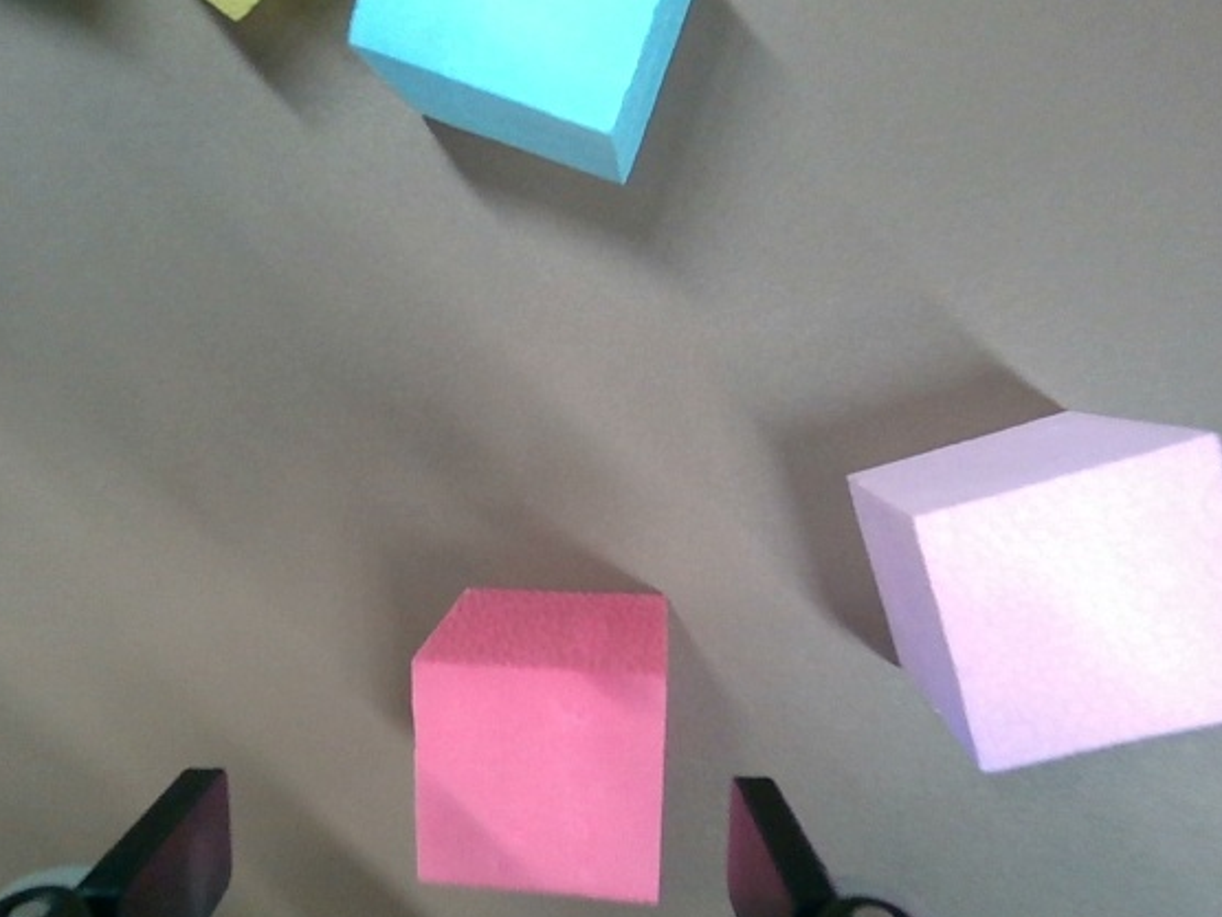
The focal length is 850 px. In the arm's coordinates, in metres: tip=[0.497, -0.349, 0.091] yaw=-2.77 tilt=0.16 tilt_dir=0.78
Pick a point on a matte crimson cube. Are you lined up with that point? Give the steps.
Matte crimson cube: pixel (539, 685)
Where the gripper would land: (513, 737)
Gap right in the image: about 0.007 m
Gap up in the image: about 0.013 m
Image right, in the arm's axes = (cos(yaw), sin(yaw)) = (cos(-2.77), sin(-2.77)) = (-0.932, -0.363)
Image up, in the arm's axes = (-sin(yaw), cos(yaw)) = (0.363, -0.932)
Move = gap right * image right + gap up * image up = 0.007 * (-0.932, -0.363) + 0.013 * (0.363, -0.932) = (-0.002, -0.015) m
Target = tip + move = (0.497, -0.349) + (-0.002, -0.015) = (0.495, -0.364) m
Length of the move = sqrt((-0.002)^2 + (-0.015)^2) = 0.015 m
Lined up (within 0.02 m)? 0.015 < 0.02, so yes
